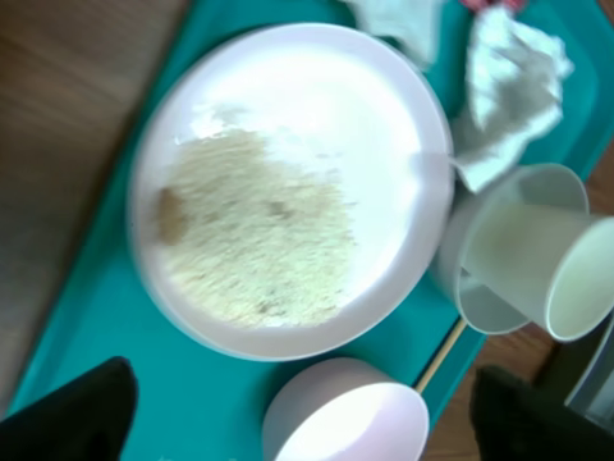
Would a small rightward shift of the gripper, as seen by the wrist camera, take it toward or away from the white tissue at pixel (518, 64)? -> Toward.
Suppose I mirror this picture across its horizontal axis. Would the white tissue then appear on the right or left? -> Right.
